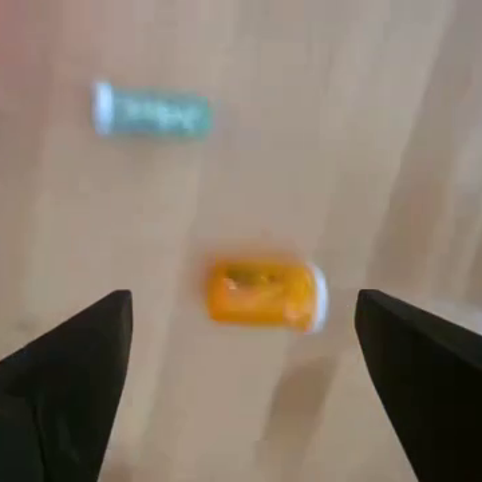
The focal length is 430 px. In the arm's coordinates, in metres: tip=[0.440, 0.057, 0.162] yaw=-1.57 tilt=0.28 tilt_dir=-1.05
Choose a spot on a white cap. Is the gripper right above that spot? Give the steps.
White cap: at (319, 297)
Where the gripper would land: (150, 213)
Error right in the image ≈ 0.107 m
Error up in the image ≈ -0.057 m
Image right, in the arm's axes = (cos(yaw), sin(yaw)) = (cos(-1.57), sin(-1.57)) = (0.001, -1.000)
Image up, in the arm's axes = (-sin(yaw), cos(yaw)) = (1.000, 0.001)
Move = error right * image right + error up * image up = 0.107 * (0.001, -1.000) + (-0.057) * (1.000, 0.001) = (-0.057, -0.107) m
Goal = tip + move = (0.440, 0.057) + (-0.057, -0.107) = (0.383, -0.050) m
Length of the move = sqrt((-0.057)^2 + (-0.107)^2) = 0.121 m
Lined up (within 0.02 m)? 0.121 >= 0.02, so no
